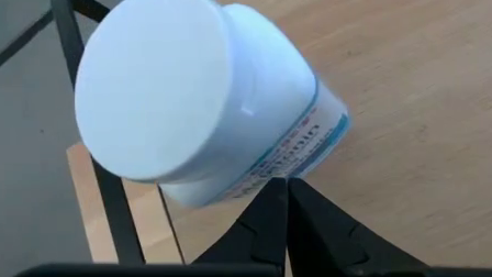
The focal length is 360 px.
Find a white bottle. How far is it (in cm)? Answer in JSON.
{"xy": [210, 114], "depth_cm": 6.9}
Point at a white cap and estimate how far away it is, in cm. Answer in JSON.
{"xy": [154, 89], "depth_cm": 7.4}
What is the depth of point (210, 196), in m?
0.095
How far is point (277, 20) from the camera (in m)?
0.143
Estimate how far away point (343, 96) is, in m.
0.129
